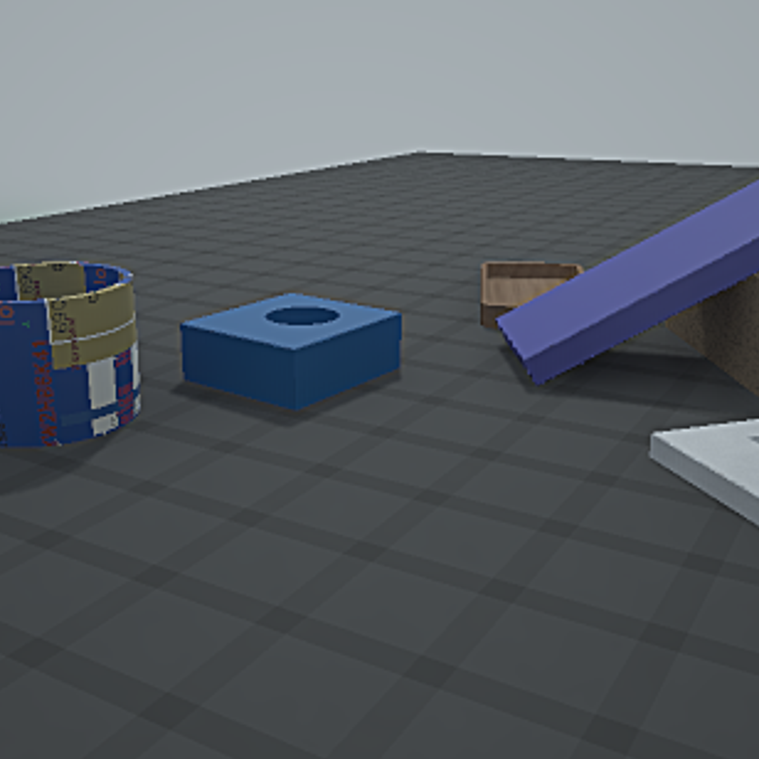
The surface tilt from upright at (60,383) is 1 degree.
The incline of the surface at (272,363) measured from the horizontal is 90 degrees.
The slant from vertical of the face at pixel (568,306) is 62 degrees.
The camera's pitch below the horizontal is 18 degrees.
